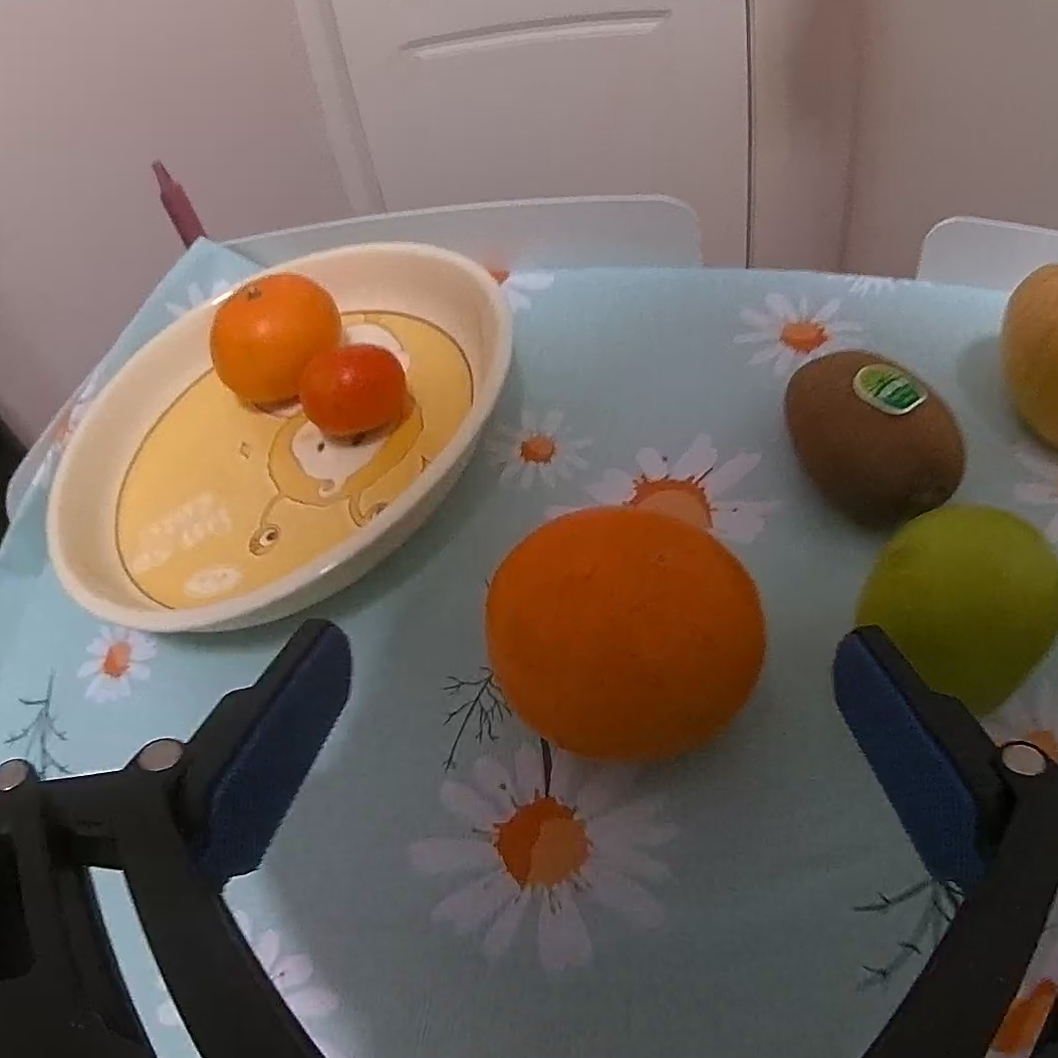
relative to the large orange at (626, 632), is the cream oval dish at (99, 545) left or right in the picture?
left
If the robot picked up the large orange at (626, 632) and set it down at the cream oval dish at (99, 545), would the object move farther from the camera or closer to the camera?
farther
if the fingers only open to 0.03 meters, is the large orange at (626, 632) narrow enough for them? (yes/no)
no
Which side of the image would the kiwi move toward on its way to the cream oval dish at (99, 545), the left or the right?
left
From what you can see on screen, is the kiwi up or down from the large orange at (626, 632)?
up
